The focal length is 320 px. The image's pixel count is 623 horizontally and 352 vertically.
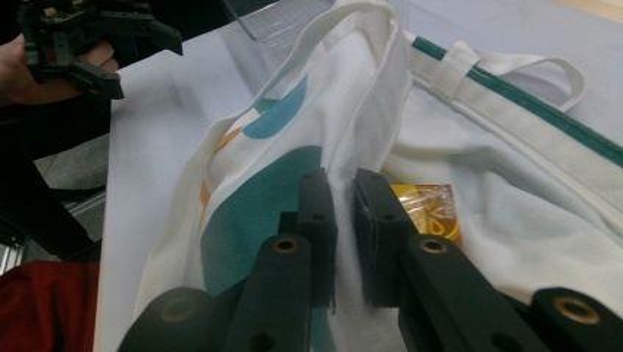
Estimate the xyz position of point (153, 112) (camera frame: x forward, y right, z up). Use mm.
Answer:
(386, -191, 77)

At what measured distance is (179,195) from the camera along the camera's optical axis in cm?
26.3

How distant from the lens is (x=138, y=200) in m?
0.296

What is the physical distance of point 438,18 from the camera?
36.3 centimetres

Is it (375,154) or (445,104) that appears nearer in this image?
(375,154)

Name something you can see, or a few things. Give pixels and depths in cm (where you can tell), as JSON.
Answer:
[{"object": "yellow wrapped packet", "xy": [426, 209]}, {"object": "cloth", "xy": [265, 198], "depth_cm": 15.3}]

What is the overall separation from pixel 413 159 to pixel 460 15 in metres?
0.230

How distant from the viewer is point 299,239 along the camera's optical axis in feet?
0.238

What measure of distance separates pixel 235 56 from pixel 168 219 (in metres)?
0.255

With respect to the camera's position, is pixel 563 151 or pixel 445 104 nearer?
pixel 563 151

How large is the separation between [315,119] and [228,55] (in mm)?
315

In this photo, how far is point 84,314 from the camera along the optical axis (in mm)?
318

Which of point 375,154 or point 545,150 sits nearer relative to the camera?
point 375,154

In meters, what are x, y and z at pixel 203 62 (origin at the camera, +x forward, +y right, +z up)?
(0.431, -0.145, 0.154)

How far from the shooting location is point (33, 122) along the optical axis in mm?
394

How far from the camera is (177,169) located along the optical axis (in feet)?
1.013

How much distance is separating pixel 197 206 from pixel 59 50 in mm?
187

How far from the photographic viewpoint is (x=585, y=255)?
6.44 inches
